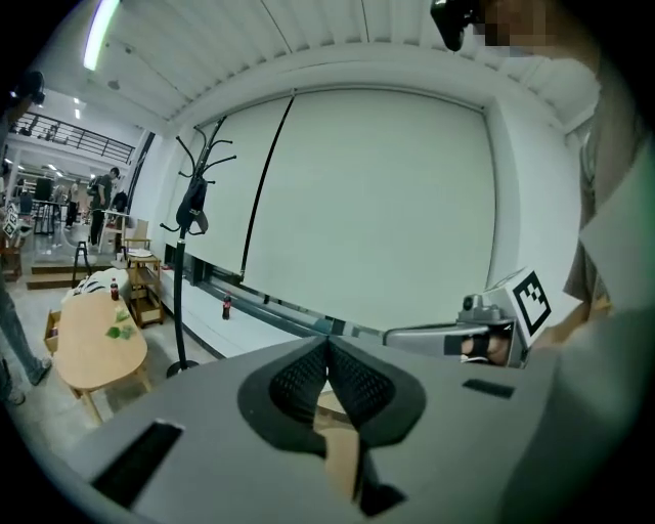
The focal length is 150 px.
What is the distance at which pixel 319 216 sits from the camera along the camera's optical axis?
3.272 ft

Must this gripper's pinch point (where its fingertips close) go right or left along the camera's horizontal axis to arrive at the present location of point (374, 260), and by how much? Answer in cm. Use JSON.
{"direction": "right", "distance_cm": 28.0}

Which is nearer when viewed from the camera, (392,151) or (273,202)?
(392,151)

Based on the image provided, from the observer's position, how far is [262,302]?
4.903 ft

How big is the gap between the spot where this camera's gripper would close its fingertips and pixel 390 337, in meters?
0.077

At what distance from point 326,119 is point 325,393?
5.952 ft

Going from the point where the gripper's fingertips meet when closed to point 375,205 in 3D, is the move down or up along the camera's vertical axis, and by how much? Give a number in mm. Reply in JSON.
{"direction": "up", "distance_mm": 408}

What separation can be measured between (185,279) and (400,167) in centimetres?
247.5

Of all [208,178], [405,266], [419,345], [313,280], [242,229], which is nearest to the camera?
[419,345]

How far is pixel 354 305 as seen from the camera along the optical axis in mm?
943

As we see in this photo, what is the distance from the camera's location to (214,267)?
163.8 cm

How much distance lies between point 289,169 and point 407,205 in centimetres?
88.4

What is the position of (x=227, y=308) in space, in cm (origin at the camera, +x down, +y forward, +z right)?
(36.7, 107.0, -77.6)

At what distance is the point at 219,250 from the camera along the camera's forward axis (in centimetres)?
123.2

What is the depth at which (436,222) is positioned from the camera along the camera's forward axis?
32.02 inches

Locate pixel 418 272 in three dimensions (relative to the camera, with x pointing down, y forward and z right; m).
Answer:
(0.064, 0.846, 0.548)

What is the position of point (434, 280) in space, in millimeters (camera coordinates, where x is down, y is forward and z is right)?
(115, 821, 652)

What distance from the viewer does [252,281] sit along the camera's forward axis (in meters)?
1.139

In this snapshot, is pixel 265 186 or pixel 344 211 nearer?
pixel 344 211

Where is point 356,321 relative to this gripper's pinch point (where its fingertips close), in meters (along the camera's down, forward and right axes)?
(0.329, 0.828, 0.184)

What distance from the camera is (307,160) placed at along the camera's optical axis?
3.341 ft

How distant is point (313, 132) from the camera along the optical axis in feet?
3.298

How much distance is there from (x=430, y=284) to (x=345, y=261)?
543 millimetres

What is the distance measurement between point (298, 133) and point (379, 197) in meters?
0.864

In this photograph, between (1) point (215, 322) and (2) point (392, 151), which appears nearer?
(2) point (392, 151)

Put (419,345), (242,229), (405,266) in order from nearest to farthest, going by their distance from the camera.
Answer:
(419,345) → (405,266) → (242,229)

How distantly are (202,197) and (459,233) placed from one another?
152.3 centimetres
